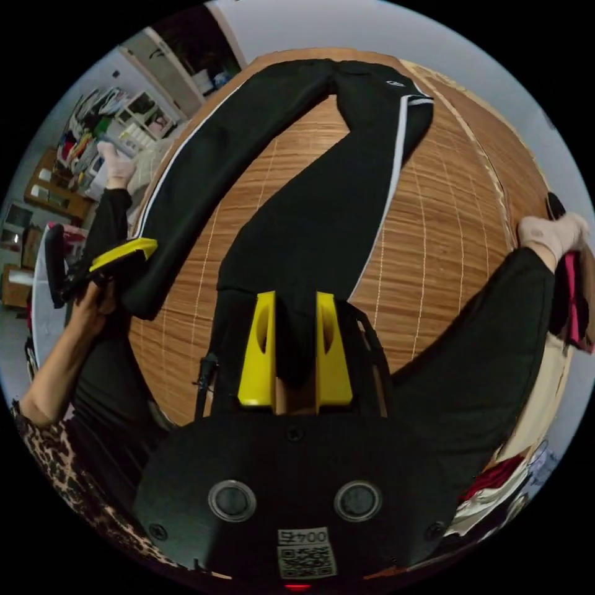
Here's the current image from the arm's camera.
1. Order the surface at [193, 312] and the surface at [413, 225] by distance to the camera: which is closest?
That would be the surface at [413, 225].
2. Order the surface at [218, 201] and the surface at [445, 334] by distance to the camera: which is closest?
That would be the surface at [445, 334].
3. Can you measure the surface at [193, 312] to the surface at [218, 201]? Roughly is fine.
I'd say 183 mm.
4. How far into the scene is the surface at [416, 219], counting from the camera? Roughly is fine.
The camera is 196 mm from the surface at [416, 219].
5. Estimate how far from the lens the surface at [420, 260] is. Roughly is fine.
It's 193 mm away.
